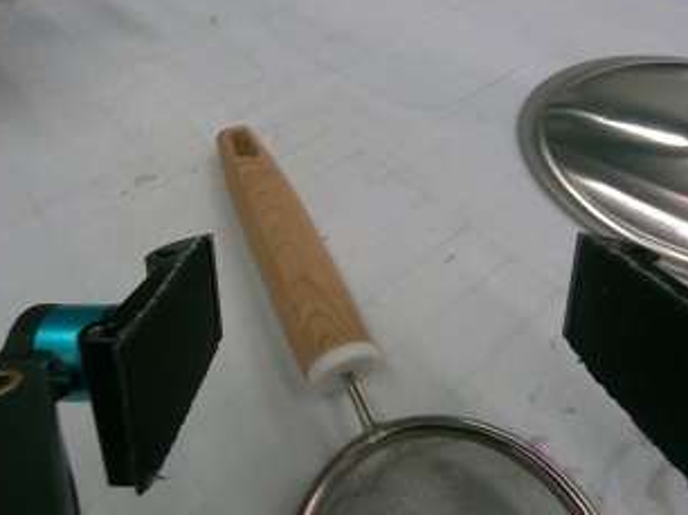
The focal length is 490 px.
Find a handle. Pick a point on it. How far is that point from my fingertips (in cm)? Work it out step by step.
Where the fingertips would meet: at (379, 273), depth ≈ 11.2 cm
Handle: at (295, 259), depth ≈ 14.5 cm
Forward = object depth − fingertip depth = 14.5 − 11.2 = 3.3 cm
Right of the fingertips ≈ -2.2 cm
Down from the fingertips ≈ -0.2 cm
Distance = √(forward² + right² + down²) = √(3.3² + (-2.2)² + (-0.2)²) = 4.0 cm
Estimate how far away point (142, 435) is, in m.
0.07
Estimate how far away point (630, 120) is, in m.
0.20
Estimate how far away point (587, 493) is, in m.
0.12
